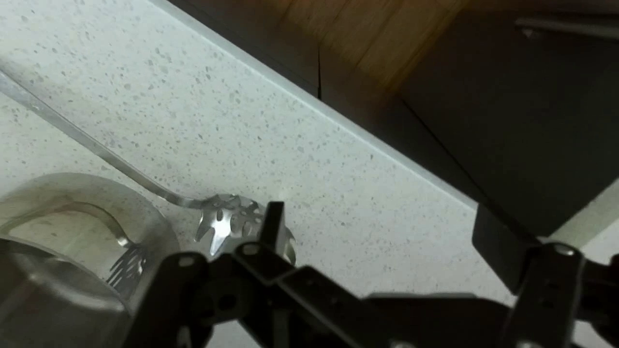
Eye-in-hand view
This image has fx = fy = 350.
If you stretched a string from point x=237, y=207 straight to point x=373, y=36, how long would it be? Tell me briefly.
About 96.2cm, straight-line.
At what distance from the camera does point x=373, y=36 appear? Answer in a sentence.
I'd say 110.2cm.
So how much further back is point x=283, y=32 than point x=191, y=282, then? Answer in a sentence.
My estimate is 68.2cm.
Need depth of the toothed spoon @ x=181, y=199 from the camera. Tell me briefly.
About 31.3cm.
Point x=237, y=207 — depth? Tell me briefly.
Approximately 29.6cm.
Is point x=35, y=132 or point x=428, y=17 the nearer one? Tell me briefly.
Should be point x=35, y=132.
